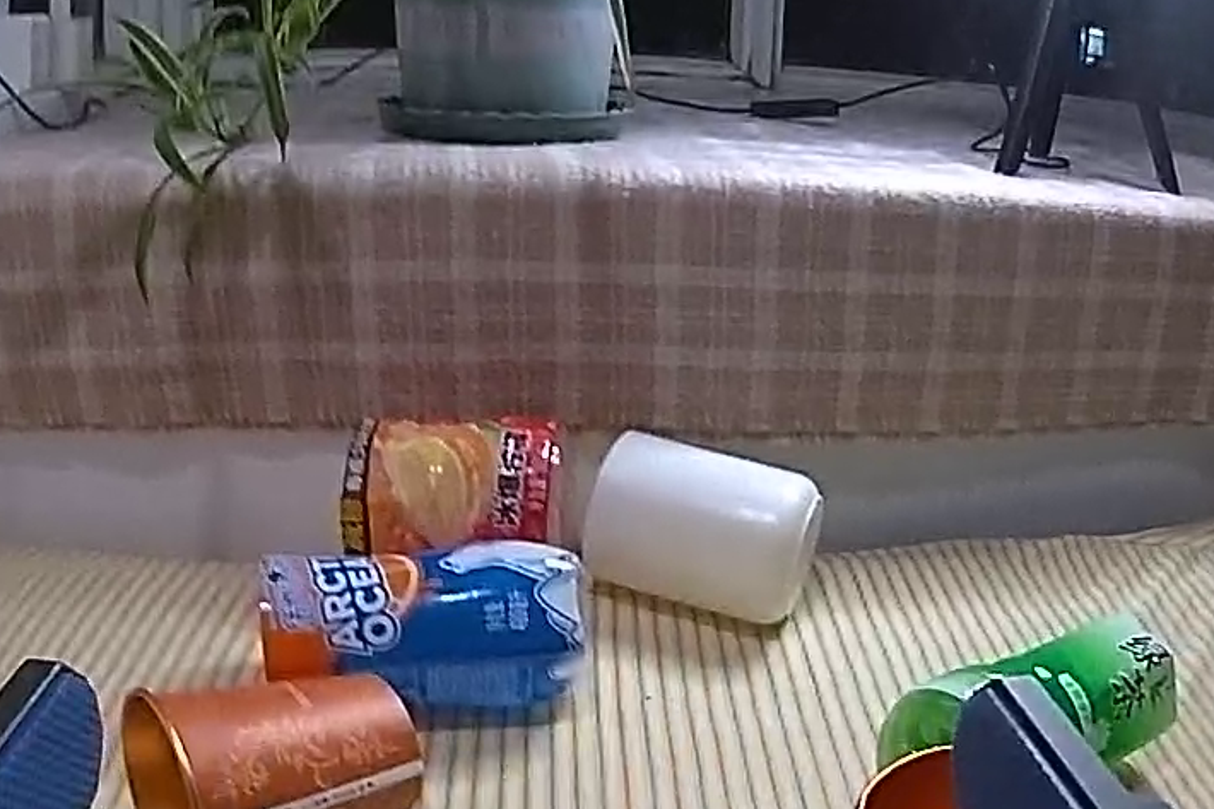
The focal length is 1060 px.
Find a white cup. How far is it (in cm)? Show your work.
Pixel: (715, 531)
Endpoints: (588, 499), (812, 556)
Apparent size = sqrt((812 - 588)**2 + (556 - 499)**2) = 231 px
True size ~ 10.2 cm
Distance from the camera = focal length * true size / apparent size = 1060 * 10.2 / 231 = 46.8 cm
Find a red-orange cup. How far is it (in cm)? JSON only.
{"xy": [259, 779], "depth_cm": 28.8}
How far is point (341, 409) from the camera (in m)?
0.51
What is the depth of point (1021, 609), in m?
0.47
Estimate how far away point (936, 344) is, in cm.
51.0
